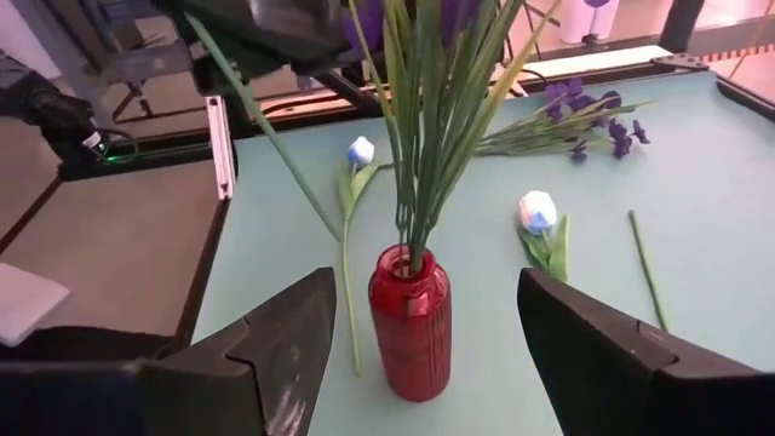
Question: If the leaf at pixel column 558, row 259 slid into the red vase, which way would the red vase get knocked from the camera's view, right or left?
a) right
b) left
Answer: b

Question: If you walked around to the far side and faced the camera, would the red vase be on your right or left relative to the purple artificial flower at pixel column 638, row 132?
a) left
b) right
Answer: b

